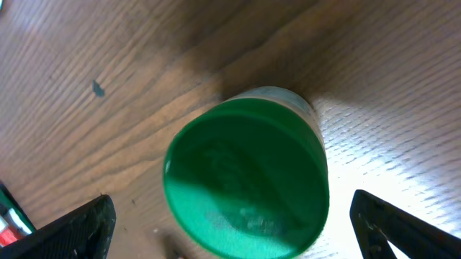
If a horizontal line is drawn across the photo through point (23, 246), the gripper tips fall above it.
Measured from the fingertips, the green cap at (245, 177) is 0.8 inches away.
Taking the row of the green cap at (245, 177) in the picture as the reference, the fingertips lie below it.
